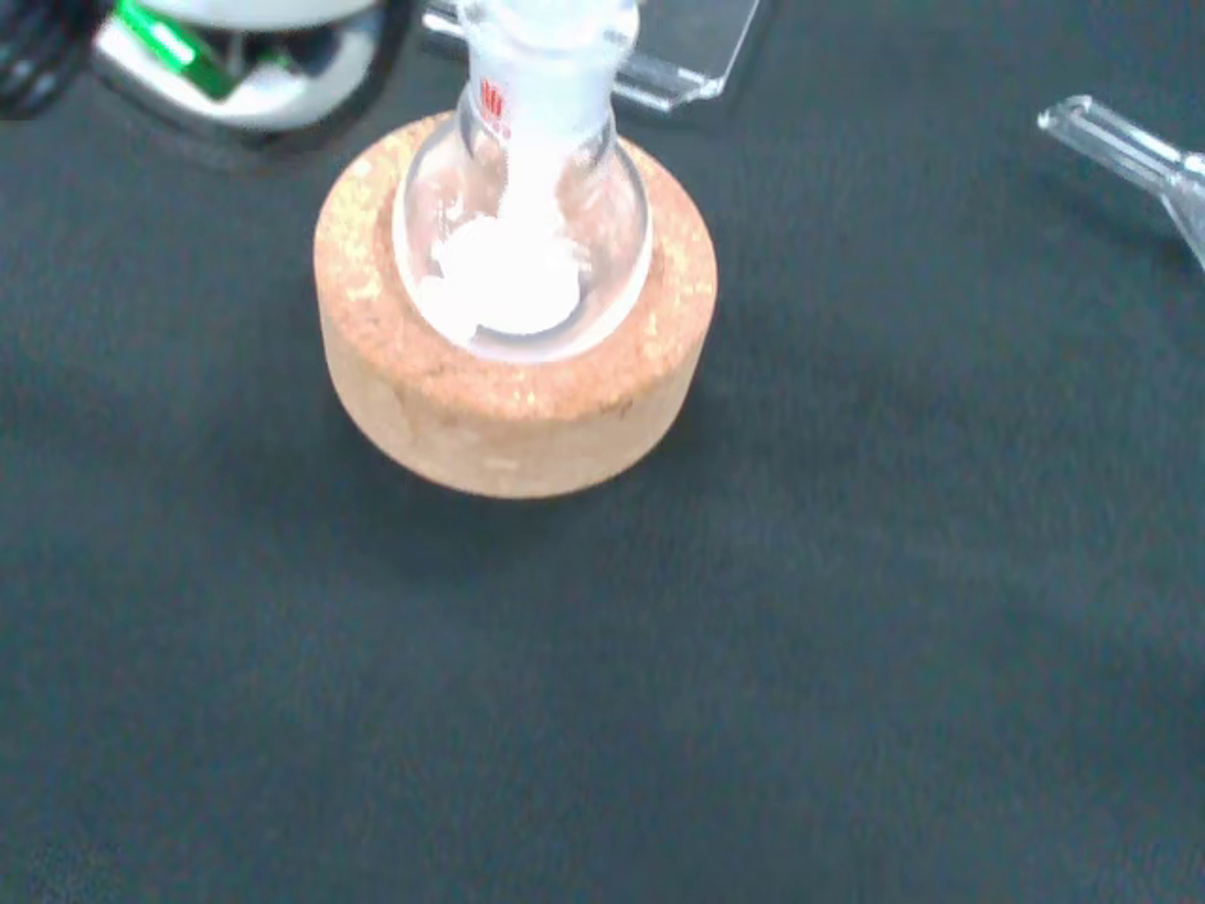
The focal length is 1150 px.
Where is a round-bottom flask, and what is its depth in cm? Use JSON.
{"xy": [520, 208], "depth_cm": 20.3}
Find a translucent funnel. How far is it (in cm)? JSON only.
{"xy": [1153, 164], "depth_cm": 29.5}
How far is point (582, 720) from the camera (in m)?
0.208
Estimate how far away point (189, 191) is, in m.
0.255
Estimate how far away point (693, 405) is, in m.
0.247
